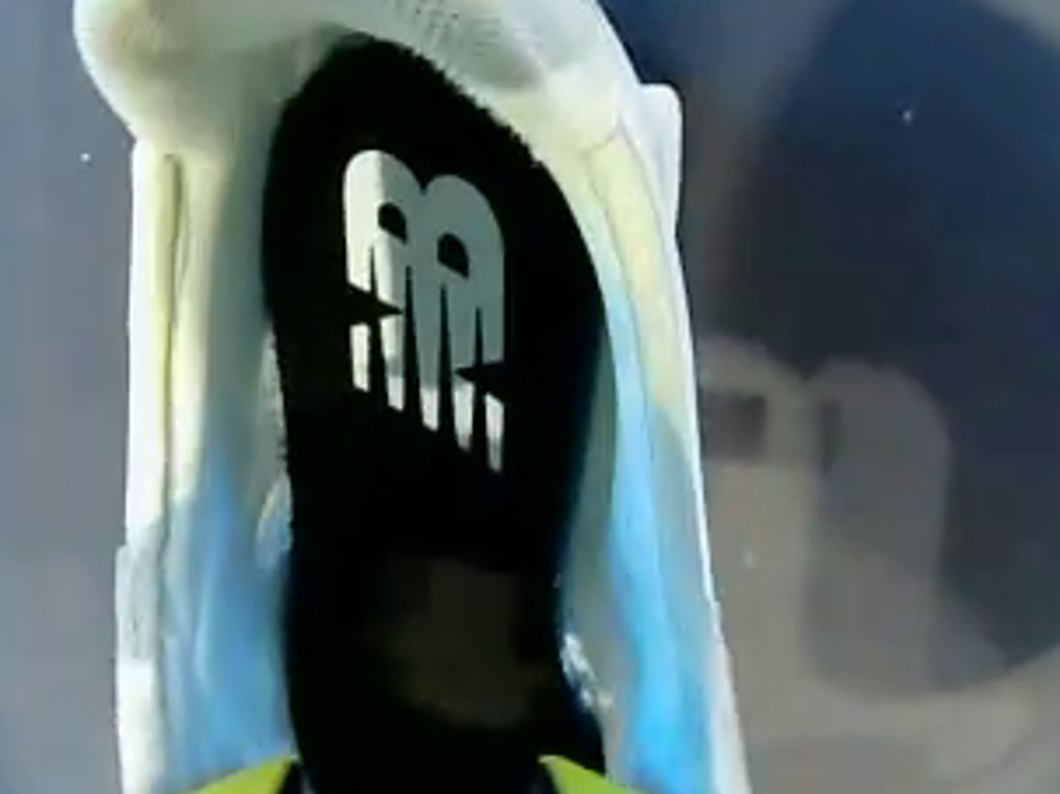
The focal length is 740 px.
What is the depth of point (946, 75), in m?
0.125
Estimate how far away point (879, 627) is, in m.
0.177
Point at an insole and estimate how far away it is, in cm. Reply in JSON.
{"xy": [435, 302], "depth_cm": 13.0}
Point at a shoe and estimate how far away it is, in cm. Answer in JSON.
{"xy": [418, 550], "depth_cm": 14.7}
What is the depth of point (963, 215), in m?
0.137
